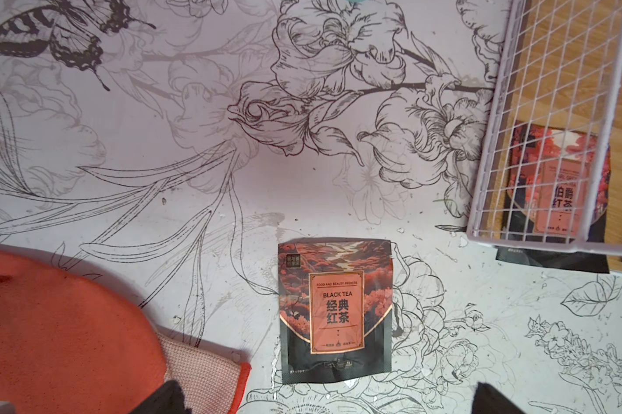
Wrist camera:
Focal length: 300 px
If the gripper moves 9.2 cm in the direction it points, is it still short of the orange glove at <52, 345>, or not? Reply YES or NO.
NO

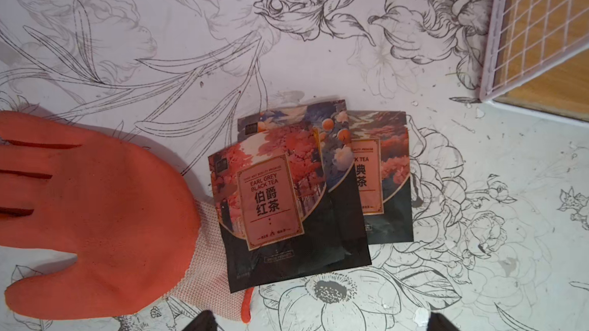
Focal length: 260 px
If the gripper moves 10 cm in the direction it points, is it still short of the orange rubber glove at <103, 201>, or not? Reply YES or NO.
NO

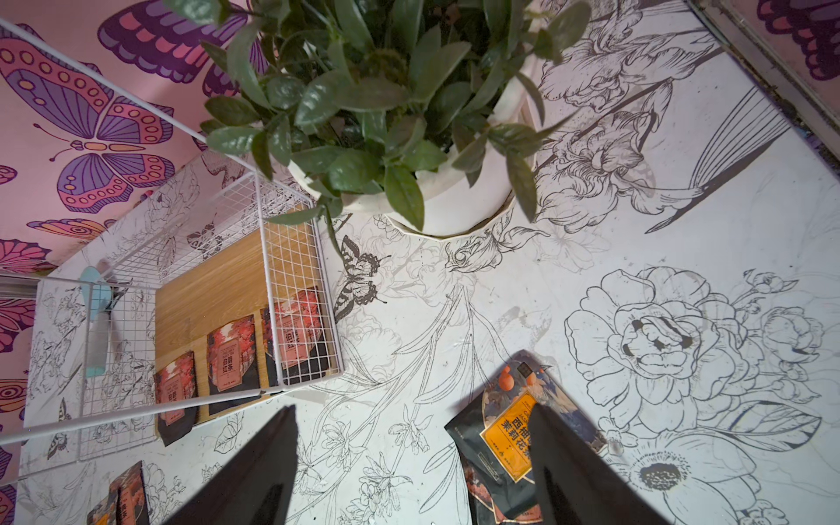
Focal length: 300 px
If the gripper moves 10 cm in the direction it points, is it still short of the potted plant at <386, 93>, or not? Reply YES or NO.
NO

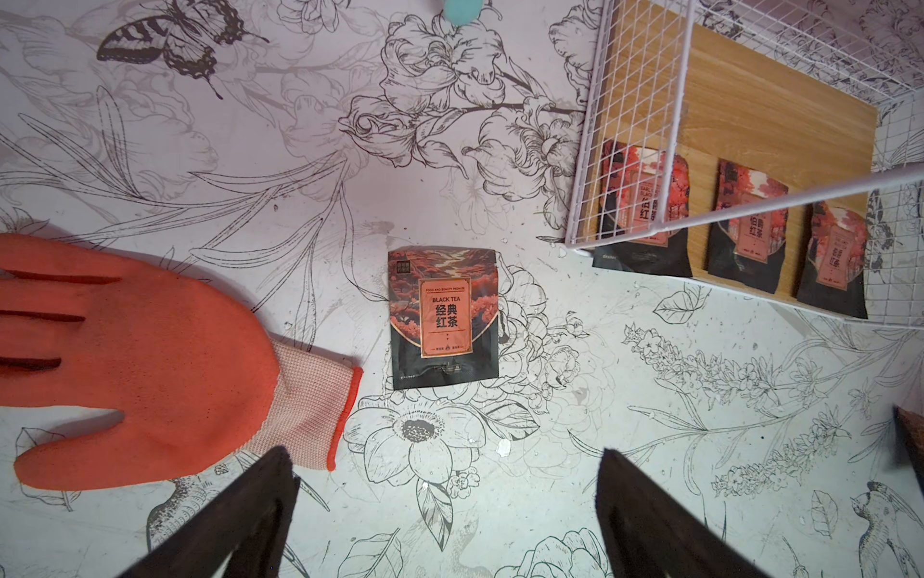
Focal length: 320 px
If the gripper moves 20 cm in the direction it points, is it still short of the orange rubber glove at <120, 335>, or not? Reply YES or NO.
NO

